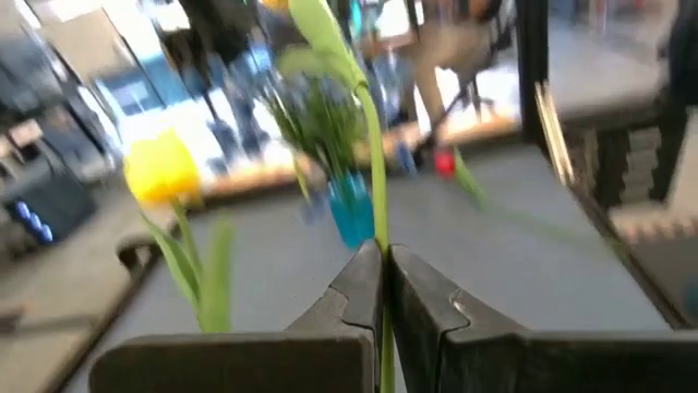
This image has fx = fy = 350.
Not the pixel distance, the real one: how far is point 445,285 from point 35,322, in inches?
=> 111.8 inches.
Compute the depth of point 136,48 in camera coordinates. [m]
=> 3.944 metres.
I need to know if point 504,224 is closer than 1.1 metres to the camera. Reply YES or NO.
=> YES.
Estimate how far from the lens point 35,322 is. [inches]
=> 81.4 inches.
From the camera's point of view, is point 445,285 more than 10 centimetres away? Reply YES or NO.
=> NO.
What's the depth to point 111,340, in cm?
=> 53.5 centimetres.
